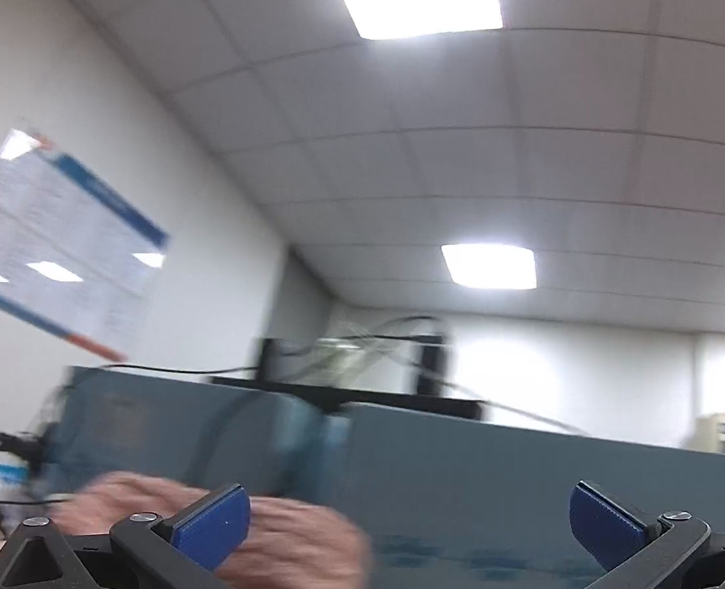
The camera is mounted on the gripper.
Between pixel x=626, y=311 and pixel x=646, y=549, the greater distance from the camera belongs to pixel x=626, y=311.
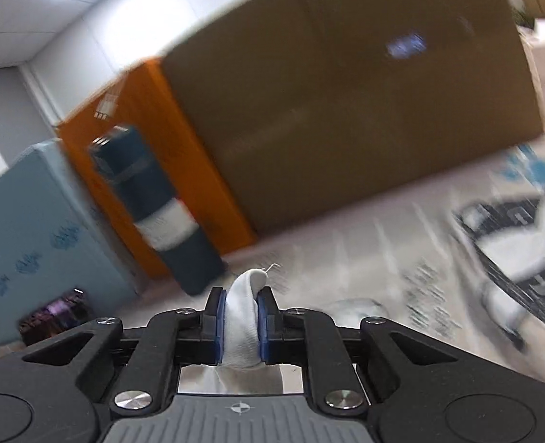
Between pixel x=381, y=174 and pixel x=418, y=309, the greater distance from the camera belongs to pixel x=381, y=174.
